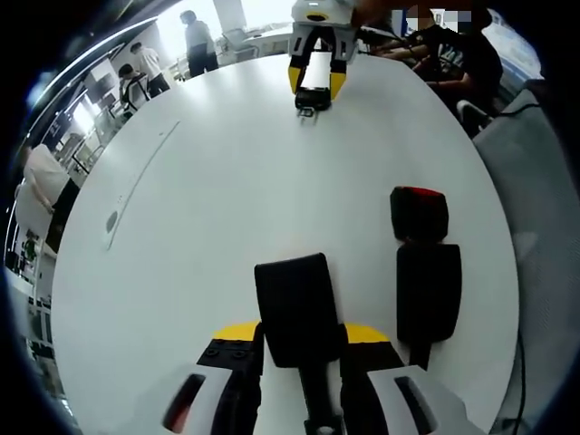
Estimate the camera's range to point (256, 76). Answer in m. 0.336 meters.
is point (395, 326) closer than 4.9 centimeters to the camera Nope.
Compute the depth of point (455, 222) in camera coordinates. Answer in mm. 147 millimeters.
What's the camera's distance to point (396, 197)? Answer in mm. 144 millimeters.
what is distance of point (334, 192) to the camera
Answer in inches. 6.8 inches.
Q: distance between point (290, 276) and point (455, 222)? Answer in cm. 17.2 centimeters.
